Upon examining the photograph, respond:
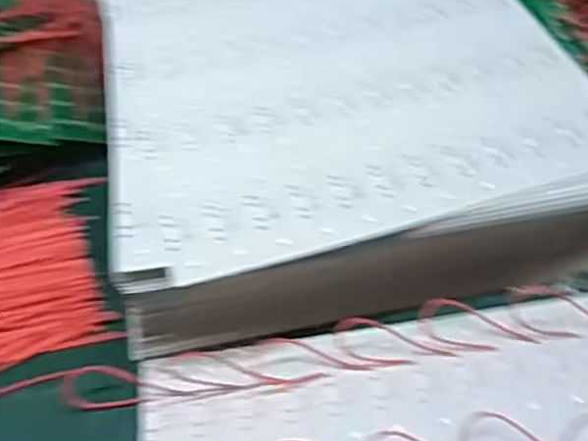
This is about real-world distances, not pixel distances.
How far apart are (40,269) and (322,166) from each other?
174 mm

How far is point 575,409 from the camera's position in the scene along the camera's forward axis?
0.366m

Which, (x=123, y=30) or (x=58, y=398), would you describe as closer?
(x=58, y=398)

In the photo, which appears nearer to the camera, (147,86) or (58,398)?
(58,398)

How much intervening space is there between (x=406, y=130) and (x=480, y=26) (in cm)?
11.4

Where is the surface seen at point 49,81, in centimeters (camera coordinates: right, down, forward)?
(-16.7, -9.6, 51.7)

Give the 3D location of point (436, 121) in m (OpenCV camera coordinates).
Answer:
(0.084, -0.059, 0.431)

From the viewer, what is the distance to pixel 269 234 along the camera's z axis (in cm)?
38.2

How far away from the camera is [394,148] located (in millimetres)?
419

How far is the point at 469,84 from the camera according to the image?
45.0 centimetres

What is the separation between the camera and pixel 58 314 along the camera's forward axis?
1.390 feet

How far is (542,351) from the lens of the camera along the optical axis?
0.397 metres

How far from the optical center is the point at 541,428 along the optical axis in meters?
0.362

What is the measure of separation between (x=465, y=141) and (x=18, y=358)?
270 mm

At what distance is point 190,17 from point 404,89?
0.161m

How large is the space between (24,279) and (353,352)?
194 millimetres

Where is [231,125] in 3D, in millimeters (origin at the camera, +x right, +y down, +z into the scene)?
(-36, -56, 440)

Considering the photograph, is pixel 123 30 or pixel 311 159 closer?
pixel 311 159

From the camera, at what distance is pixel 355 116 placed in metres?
0.439

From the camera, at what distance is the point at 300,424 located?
0.375 metres
